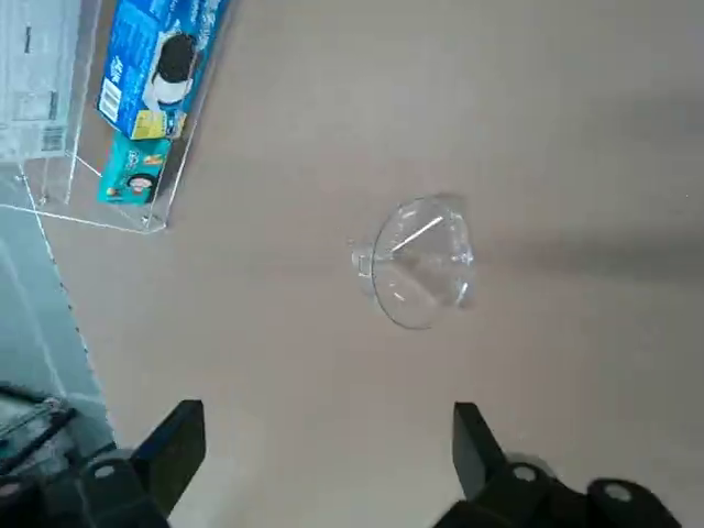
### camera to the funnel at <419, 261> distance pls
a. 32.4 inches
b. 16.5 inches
b

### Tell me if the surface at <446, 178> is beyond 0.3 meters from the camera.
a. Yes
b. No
a

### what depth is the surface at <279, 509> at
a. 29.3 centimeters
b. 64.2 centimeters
b

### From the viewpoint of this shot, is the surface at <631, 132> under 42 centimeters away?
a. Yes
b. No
a

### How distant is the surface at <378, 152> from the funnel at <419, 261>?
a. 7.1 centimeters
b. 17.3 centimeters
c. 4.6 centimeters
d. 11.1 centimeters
d

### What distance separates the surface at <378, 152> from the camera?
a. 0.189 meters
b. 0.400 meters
b

